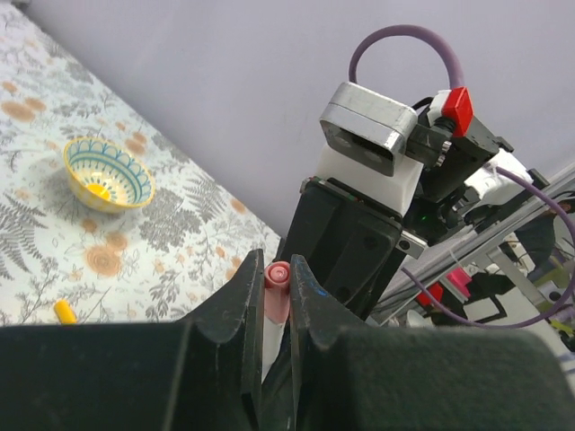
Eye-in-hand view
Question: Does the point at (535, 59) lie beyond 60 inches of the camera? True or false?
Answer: False

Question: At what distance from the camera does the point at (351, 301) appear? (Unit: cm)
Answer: 20 centimetres

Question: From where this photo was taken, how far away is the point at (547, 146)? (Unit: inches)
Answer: 27 inches

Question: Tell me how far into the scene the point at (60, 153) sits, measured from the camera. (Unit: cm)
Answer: 50 centimetres

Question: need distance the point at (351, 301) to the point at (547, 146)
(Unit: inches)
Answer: 28 inches

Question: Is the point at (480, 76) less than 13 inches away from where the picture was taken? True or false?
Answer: False

